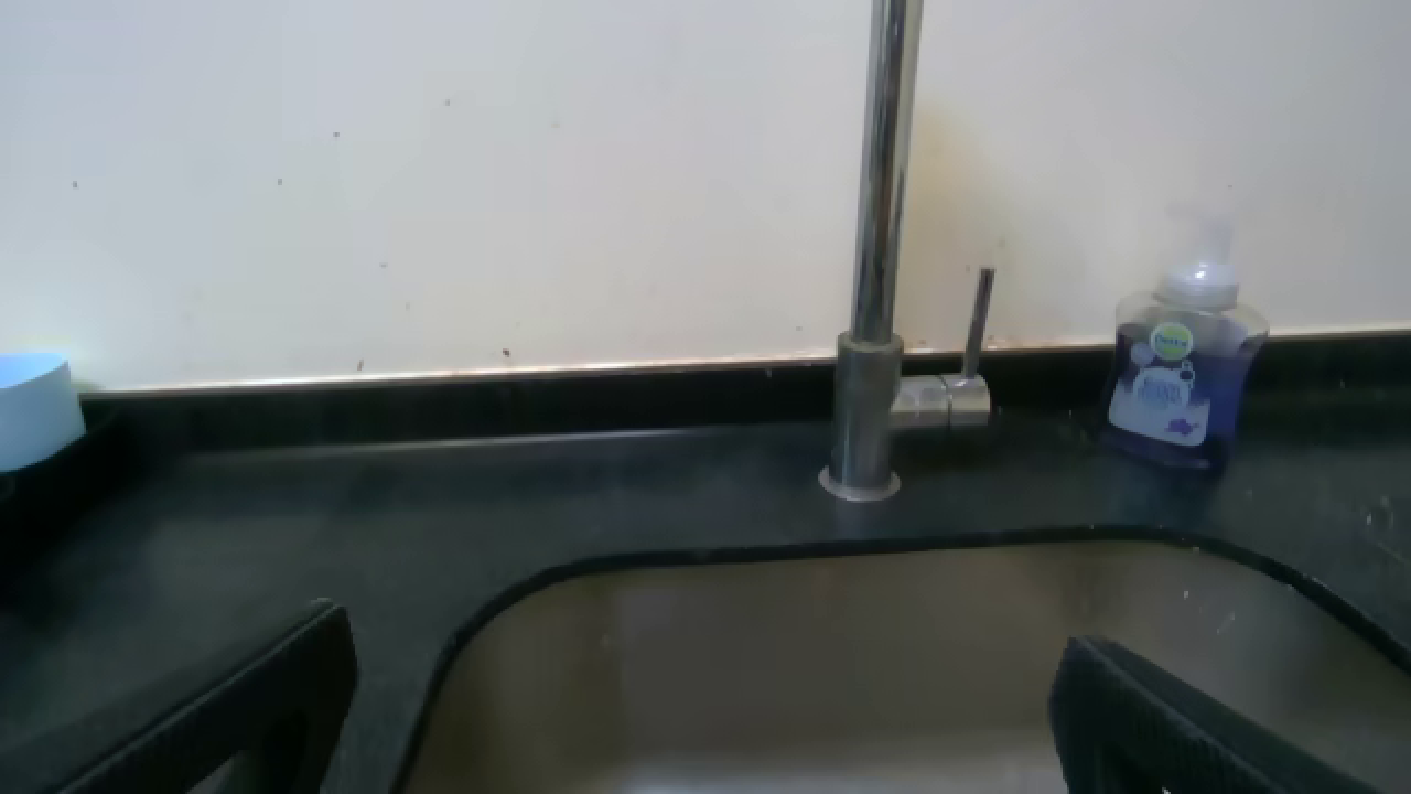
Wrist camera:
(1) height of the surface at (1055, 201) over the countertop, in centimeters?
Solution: The surface at (1055, 201) is 14.2 centimeters above the countertop.
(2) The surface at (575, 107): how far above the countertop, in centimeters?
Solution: Measured up from the countertop, the surface at (575, 107) is at 21.0 centimeters.
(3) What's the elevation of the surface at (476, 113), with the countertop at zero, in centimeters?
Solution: Measured up from the countertop, the surface at (476, 113) is at 20.9 centimeters.
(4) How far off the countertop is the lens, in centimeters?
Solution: The lens's height over the countertop is 25.3 centimeters.
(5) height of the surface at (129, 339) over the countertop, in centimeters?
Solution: Relative to the countertop, the height of the surface at (129, 339) is 8.1 centimeters.
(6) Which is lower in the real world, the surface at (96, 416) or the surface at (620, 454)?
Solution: Of the surface at (96, 416) and the surface at (620, 454), the surface at (620, 454) is lower.
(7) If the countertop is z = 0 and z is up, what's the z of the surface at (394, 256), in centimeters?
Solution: The surface at (394, 256) is 12.6 centimeters above the countertop.
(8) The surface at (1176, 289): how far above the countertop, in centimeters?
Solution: Measured up from the countertop, the surface at (1176, 289) is at 10.4 centimeters.
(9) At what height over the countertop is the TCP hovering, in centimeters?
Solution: The fingertips are 17.7 centimeters off the countertop.
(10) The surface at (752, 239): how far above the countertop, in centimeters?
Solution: Relative to the countertop, the height of the surface at (752, 239) is 12.6 centimeters.
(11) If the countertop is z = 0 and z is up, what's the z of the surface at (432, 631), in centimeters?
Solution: The surface at (432, 631) is 0.0 centimeters above the countertop.
